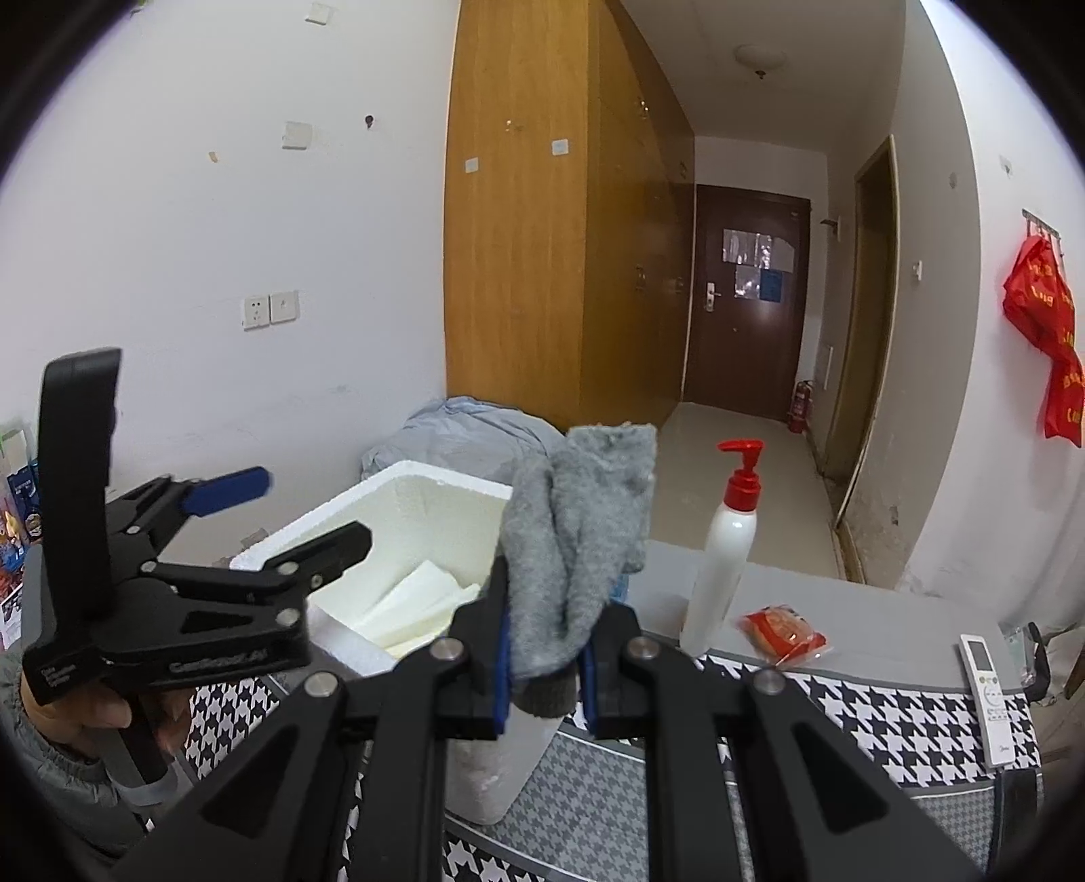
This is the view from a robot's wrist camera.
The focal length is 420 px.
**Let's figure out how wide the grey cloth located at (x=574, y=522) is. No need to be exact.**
37 mm

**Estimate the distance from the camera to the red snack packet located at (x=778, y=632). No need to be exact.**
326 mm

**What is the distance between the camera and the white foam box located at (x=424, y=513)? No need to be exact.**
320 mm

